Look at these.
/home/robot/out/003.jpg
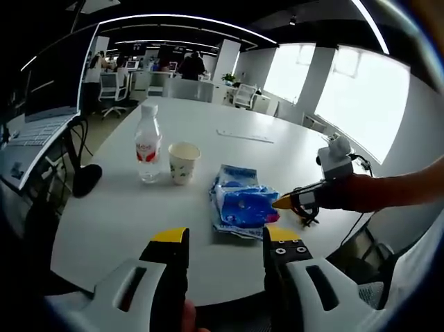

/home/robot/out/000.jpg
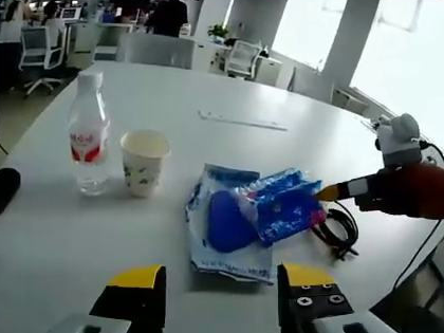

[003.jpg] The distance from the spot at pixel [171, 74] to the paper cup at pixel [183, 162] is 256.0 centimeters.
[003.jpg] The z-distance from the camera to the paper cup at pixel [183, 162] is 28.7 centimeters.
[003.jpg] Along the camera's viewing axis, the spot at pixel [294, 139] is 89.7 centimeters out.
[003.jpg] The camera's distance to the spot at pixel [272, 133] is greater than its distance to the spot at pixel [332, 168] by 64.3 centimeters.
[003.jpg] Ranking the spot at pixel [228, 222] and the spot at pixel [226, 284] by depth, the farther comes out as the spot at pixel [228, 222].
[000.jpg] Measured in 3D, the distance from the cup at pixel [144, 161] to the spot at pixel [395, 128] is 34.6 centimeters.
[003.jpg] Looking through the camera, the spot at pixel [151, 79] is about 202.4 centimeters away.
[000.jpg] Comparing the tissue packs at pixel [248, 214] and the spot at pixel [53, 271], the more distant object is the tissue packs at pixel [248, 214].
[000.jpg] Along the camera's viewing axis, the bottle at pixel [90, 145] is 24.0 centimeters out.
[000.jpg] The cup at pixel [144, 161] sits 27.4 centimeters from the camera.
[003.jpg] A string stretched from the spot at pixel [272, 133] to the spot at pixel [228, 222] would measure 72.3 centimeters.
